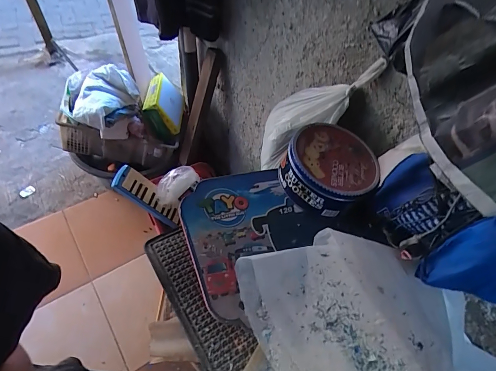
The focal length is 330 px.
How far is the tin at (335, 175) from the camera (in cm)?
67.6
